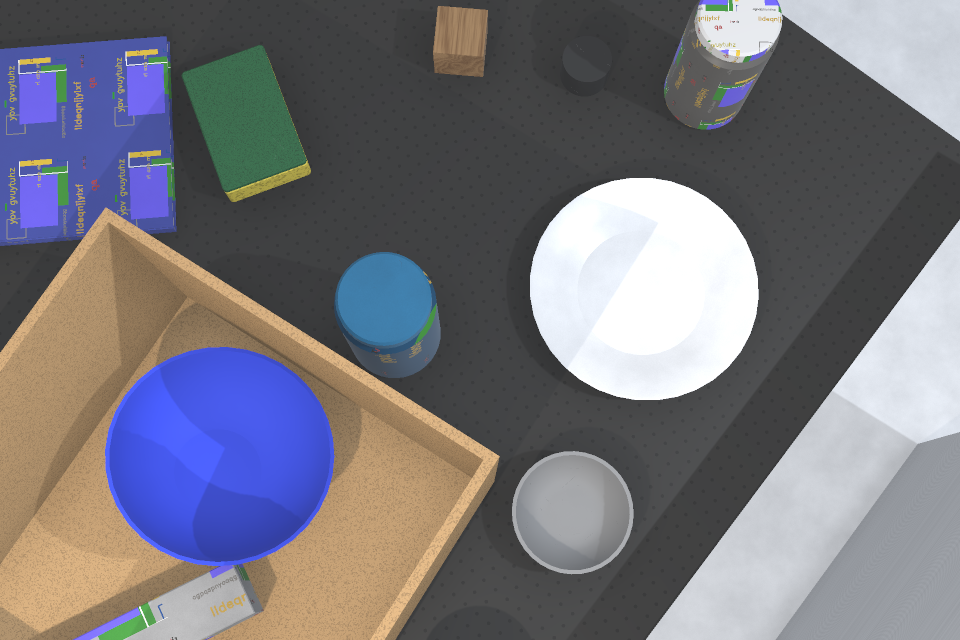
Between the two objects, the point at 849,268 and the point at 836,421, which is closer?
the point at 849,268

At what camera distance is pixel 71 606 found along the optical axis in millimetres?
934

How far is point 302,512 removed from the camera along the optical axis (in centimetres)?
91.1

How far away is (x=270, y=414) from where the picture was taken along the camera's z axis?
37.57 inches

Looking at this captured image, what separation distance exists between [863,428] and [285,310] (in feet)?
3.52

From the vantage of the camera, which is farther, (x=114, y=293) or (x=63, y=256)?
(x=63, y=256)

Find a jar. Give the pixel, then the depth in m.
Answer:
(720, 59), 0.889 m

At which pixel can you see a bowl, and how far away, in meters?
(219, 456), 0.946 meters

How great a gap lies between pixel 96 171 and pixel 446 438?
43.0cm

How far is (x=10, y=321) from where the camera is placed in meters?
0.98

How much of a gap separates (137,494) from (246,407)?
10.9 centimetres

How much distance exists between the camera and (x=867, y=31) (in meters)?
1.89

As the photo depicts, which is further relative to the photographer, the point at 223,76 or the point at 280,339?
the point at 223,76

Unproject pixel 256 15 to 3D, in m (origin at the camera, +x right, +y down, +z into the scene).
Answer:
(-0.193, -0.264, 1.039)

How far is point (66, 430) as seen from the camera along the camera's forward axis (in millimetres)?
909

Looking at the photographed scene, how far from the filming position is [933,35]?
1.89m

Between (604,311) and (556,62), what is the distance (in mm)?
223

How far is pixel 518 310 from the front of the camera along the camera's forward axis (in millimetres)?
987

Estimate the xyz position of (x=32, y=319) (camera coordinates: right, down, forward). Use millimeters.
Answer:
(-283, 0, 759)
